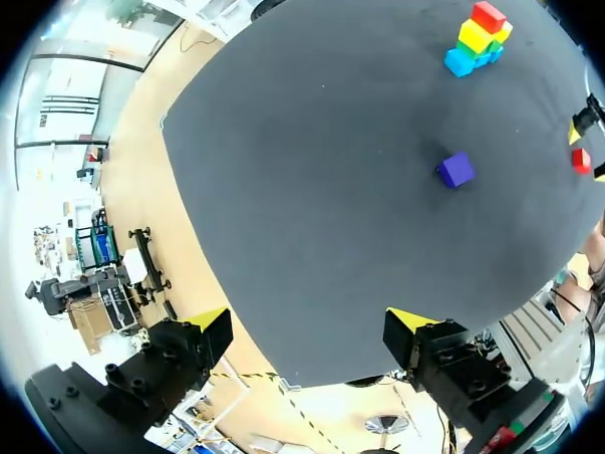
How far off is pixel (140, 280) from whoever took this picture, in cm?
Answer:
159.2 cm.
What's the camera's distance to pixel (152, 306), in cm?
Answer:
203.4 cm.
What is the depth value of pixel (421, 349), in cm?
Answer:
6.1 cm.
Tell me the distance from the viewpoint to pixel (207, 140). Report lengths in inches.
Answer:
13.1 in.
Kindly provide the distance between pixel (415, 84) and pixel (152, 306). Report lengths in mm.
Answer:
2996 mm.
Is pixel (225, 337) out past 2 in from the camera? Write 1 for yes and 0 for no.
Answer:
1
